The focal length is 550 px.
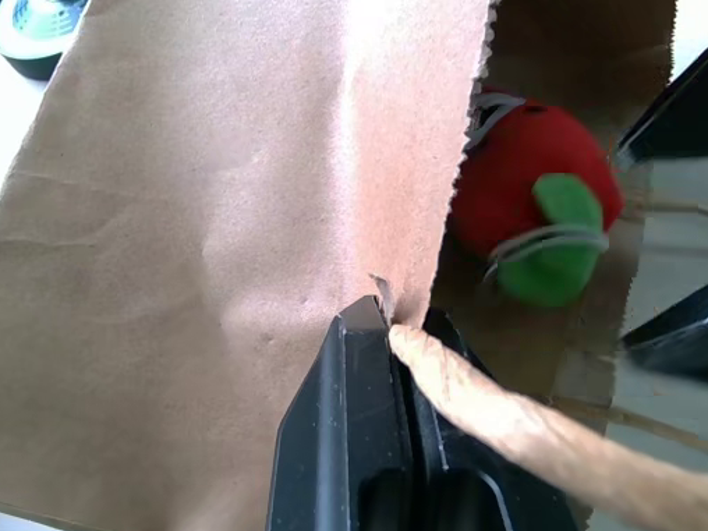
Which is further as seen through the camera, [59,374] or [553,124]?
[553,124]

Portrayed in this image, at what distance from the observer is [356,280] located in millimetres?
112

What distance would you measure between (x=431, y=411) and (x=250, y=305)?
0.193 feet

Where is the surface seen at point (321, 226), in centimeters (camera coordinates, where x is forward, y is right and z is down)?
(11.9, -0.7, -0.8)

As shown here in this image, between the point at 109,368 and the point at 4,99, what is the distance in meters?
0.305

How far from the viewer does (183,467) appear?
0.104m

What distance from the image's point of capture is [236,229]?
122 mm

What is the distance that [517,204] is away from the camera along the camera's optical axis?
14.2cm

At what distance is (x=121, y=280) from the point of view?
0.118 meters

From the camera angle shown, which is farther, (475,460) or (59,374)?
(59,374)

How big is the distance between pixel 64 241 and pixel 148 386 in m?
0.040

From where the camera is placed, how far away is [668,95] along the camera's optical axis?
150 millimetres

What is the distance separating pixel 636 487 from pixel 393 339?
33 millimetres

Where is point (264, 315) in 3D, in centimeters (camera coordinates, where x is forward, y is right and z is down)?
(11.3, -1.8, 1.0)

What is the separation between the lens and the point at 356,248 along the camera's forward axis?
114mm

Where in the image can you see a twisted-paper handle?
(552,439)

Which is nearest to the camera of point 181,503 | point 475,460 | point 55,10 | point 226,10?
point 475,460

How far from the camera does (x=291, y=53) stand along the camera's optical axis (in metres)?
0.139
